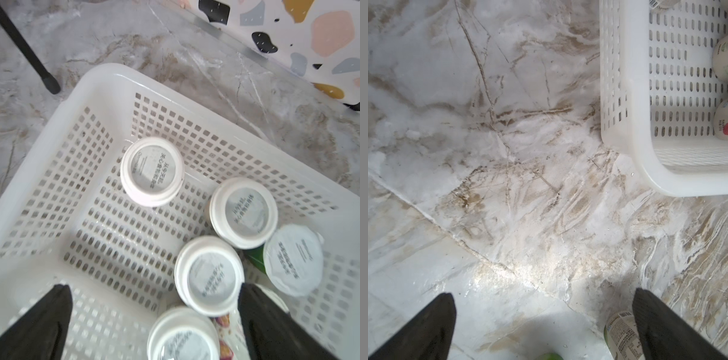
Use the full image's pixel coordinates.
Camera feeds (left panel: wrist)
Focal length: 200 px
Q1. Is the arm lined up on the basket near (102,78), give or take 50 millimetres?
A1. no

Q2. The basket near (102,78): still ahead of the fingertips after they advance 280 millimetres in the direction they face?
A2. no

